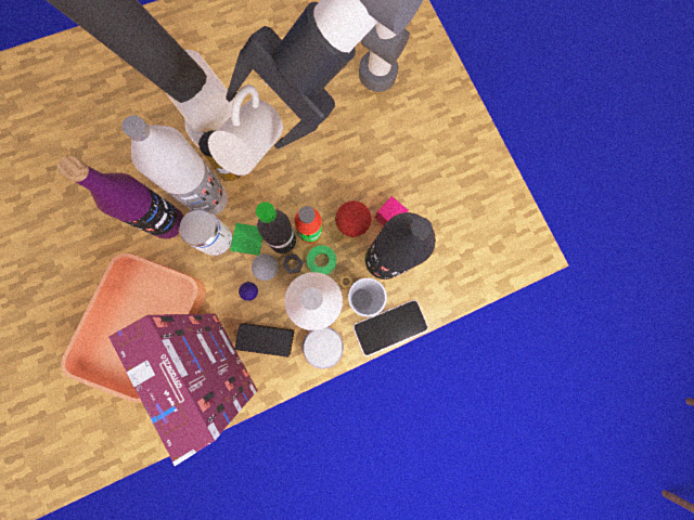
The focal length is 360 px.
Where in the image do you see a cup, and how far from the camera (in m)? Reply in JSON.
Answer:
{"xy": [367, 297], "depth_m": 0.778}

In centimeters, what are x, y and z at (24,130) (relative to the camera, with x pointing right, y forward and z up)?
(-71.5, 79.0, 28.7)

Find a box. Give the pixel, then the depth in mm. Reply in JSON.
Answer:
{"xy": [184, 377], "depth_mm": 468}

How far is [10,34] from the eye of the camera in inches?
60.21

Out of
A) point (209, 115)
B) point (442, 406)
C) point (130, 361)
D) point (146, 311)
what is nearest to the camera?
point (130, 361)

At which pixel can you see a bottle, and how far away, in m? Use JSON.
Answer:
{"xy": [400, 246], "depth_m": 0.531}

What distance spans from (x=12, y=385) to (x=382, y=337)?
75.2 centimetres

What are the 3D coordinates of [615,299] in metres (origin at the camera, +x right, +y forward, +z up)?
(1.145, 1.520, -0.169)

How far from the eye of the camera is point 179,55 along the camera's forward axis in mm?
559

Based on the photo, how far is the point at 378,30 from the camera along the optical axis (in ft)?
2.32

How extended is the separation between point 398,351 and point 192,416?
1076mm

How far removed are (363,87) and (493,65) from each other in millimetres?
1130

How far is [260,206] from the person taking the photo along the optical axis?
561 mm

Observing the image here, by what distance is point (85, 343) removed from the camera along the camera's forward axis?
2.362 ft

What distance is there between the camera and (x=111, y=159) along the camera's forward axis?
0.79 m

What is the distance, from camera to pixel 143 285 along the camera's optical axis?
0.75 m

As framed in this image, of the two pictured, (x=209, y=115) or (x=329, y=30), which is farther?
(x=209, y=115)

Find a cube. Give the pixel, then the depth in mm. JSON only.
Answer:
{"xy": [389, 210], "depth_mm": 762}

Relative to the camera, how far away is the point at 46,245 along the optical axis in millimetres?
757

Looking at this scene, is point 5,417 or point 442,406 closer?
point 5,417

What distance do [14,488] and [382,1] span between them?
1019mm
